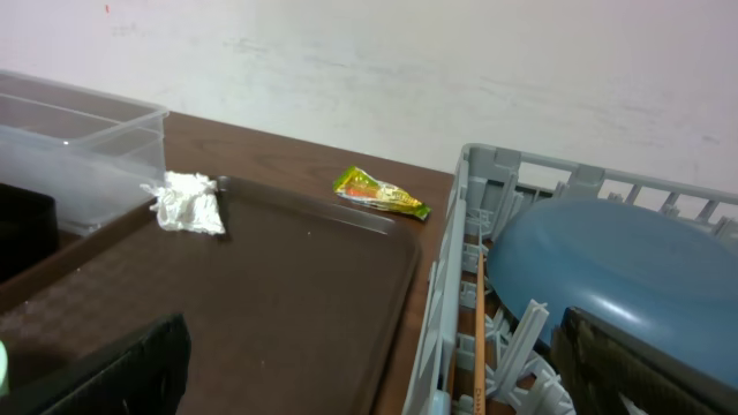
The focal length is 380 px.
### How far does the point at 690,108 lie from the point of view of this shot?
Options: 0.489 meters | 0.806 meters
0.489 meters

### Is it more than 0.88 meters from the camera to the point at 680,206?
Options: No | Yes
No

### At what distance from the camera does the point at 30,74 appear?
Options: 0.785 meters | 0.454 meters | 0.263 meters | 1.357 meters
0.785 meters

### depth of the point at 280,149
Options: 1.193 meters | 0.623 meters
0.623 meters

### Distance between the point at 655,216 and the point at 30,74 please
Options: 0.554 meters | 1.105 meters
1.105 meters

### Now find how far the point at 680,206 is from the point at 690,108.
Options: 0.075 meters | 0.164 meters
0.164 meters

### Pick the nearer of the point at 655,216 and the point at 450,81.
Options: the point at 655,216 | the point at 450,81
the point at 655,216

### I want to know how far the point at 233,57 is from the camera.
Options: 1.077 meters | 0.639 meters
0.639 meters

